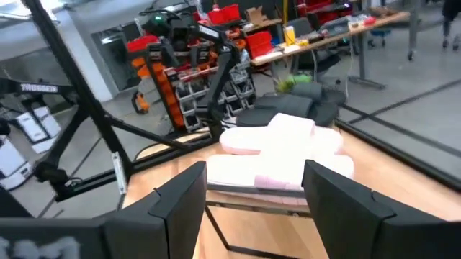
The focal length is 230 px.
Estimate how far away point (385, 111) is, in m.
2.419
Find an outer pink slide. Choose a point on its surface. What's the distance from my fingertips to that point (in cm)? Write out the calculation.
Where the fingertips would meet: at (254, 170), depth: about 10.9 cm
Outer pink slide: at (242, 139), depth: about 50.3 cm
Forward = object depth - fingertip depth = 50.3 - 10.9 = 39.4 cm
Right of the fingertips: about 1.2 cm
Down from the fingertips: about 0.1 cm
Distance = sqrt(forward^2 + right^2 + down^2) = sqrt(39.4^2 + 1.2^2 + 0.1^2) = 39.4 cm
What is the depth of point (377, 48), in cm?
448.6
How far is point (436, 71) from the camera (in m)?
2.898
